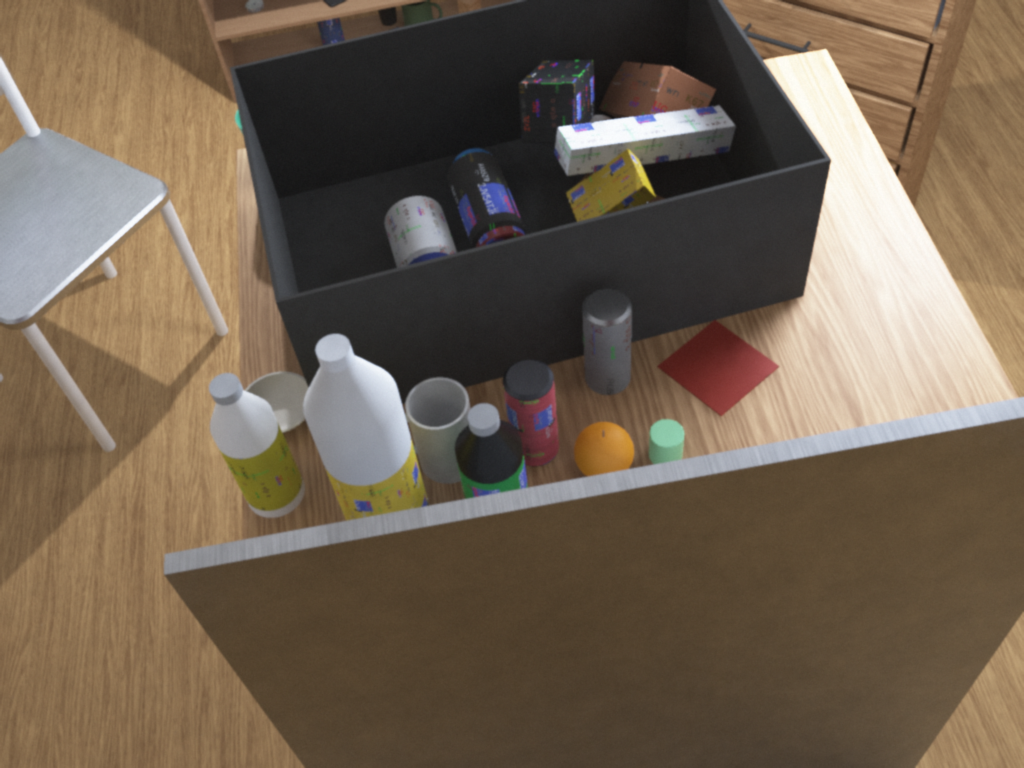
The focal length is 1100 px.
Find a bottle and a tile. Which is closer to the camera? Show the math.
Bottle: at (362, 434), depth ~ 97.8 cm
Tile: at (718, 367), depth ~ 128.1 cm
Depths: 97.8 < 128.1
Closer: bottle
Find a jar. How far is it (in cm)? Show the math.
Location: (484, 199)
Edge pixels: (458, 208), (508, 189)
Size in pixels = sqrt((508 - 458)**2 + (208 - 189)**2) = 53 px
Actual size ~ 6.6 cm
Depth = focal length * actual size / size in pixels = 1100 * 6.6 / 53 = 137.0 cm
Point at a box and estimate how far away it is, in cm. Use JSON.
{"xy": [653, 91], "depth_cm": 134.4}
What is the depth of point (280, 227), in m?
1.395
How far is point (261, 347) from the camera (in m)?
1.356
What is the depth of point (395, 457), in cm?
103.1
